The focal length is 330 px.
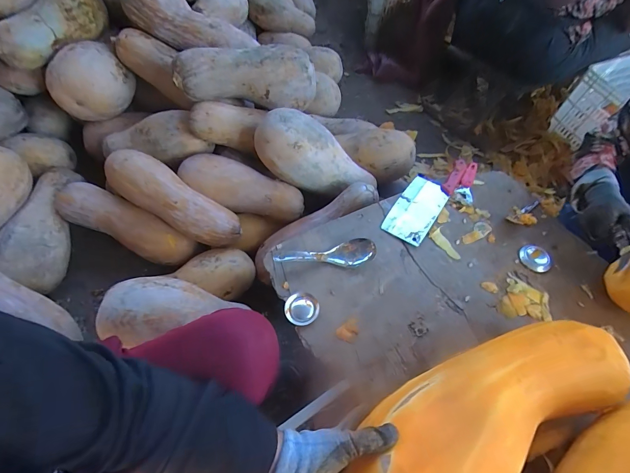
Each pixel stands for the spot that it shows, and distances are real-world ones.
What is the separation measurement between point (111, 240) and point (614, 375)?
1.133 meters

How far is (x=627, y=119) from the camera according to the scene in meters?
0.776

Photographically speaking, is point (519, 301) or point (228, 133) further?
point (228, 133)

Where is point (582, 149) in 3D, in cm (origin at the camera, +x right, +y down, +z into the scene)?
(69.9, -22.9, 85.5)

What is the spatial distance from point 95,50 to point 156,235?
0.703 m

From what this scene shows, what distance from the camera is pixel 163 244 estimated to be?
0.847m

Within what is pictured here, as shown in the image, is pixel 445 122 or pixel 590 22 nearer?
pixel 590 22

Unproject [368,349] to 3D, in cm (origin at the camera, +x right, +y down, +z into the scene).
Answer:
(9.4, 19.6, 56.9)

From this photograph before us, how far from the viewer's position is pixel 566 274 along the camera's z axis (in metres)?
0.682

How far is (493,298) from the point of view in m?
0.634

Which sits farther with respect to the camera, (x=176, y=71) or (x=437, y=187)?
(x=176, y=71)

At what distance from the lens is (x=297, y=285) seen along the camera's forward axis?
2.051 feet

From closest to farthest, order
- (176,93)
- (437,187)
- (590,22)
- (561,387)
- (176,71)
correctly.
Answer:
(561,387) → (437,187) → (176,71) → (176,93) → (590,22)

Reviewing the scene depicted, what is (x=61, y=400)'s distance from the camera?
0.258 m

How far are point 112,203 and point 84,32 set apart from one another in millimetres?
765

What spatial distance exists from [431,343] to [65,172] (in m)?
1.194

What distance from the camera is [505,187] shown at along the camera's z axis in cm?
82.3

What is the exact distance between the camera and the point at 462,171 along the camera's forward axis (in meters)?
0.815

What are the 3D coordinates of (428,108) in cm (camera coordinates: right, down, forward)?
(53.6, -60.4, 154.7)

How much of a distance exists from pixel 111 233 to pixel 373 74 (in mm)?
1492

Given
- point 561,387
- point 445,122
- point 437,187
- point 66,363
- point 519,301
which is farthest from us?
point 445,122

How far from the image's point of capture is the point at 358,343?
0.574 m

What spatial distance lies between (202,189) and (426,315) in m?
0.625
